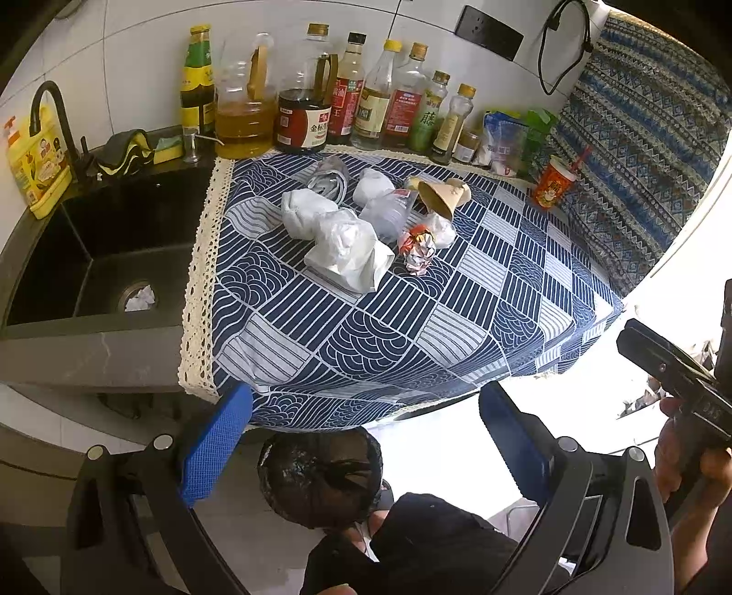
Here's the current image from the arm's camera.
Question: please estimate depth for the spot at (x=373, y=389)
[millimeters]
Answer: 367 millimetres

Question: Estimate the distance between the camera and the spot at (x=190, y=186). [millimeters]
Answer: 421 millimetres

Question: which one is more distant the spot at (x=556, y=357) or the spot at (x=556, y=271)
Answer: The spot at (x=556, y=357)

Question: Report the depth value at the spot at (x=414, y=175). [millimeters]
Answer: 509 millimetres

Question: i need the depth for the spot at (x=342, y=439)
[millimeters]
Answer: 589 millimetres

